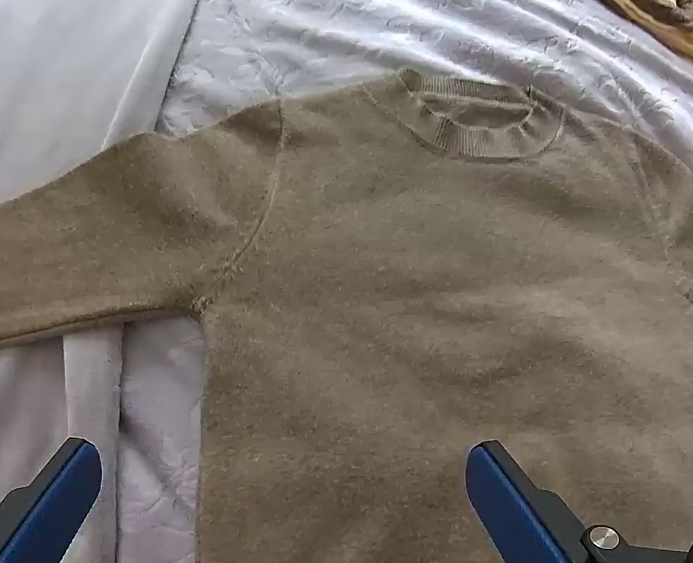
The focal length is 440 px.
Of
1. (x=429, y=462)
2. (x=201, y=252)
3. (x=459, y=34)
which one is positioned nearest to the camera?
(x=429, y=462)

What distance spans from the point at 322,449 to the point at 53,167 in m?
0.32

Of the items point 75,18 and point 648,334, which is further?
point 75,18

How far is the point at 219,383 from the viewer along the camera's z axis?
257mm

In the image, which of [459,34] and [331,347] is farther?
[459,34]

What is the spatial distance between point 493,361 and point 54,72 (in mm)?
483

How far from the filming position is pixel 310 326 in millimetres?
266

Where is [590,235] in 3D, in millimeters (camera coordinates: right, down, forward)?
(191, -38, 303)

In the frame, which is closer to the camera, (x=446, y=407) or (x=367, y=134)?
(x=446, y=407)

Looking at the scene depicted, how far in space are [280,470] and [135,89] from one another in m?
0.34

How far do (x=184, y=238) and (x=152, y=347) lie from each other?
0.08m

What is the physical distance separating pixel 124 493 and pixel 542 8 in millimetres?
587

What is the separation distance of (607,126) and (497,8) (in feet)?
0.52

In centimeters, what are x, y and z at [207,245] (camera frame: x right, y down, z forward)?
(-9.5, -2.6, 29.1)

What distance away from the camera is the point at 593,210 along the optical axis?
306 mm

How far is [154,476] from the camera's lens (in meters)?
0.25

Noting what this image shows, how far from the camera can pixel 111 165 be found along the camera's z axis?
0.30 m

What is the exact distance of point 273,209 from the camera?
30.2 cm

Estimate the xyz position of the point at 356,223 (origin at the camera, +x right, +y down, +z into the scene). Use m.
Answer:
(0.007, -0.039, 0.299)

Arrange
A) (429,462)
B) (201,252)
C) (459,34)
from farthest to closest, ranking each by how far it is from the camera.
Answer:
1. (459,34)
2. (201,252)
3. (429,462)

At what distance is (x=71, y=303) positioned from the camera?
26.6cm

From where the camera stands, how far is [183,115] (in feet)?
1.15

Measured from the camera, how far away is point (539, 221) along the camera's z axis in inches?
12.09
